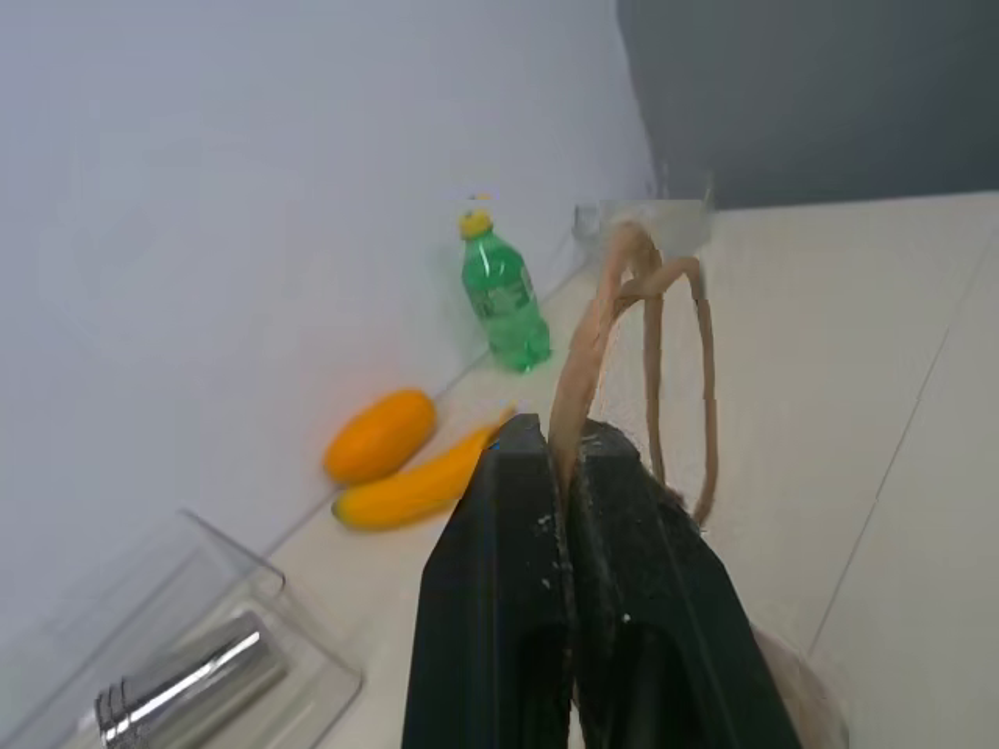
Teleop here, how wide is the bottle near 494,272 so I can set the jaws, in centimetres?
5.9 centimetres.
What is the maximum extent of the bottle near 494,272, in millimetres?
163 millimetres.
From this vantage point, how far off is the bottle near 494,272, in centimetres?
55.7 centimetres.
